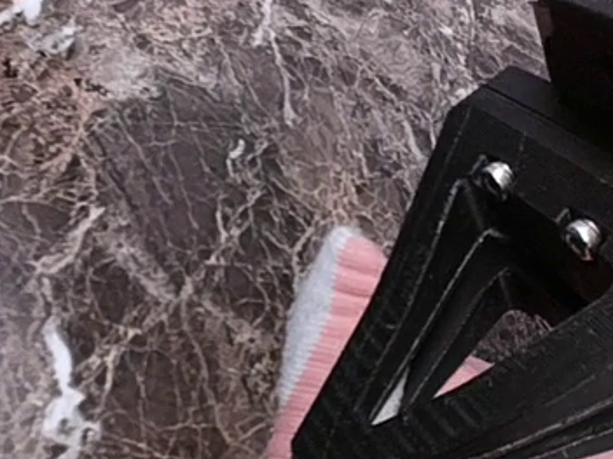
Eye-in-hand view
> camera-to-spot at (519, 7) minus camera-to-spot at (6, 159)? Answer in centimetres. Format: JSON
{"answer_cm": 17.1}
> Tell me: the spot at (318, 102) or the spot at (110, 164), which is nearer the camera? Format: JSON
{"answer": "spot at (110, 164)"}
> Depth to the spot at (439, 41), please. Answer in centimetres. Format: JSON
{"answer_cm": 25.8}
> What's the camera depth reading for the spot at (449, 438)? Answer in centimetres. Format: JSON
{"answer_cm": 8.8}
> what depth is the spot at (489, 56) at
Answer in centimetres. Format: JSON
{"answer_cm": 26.9}
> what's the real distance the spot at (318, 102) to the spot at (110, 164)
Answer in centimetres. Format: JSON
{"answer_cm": 7.7}
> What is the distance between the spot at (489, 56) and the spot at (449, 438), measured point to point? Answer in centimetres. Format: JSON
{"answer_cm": 22.4}
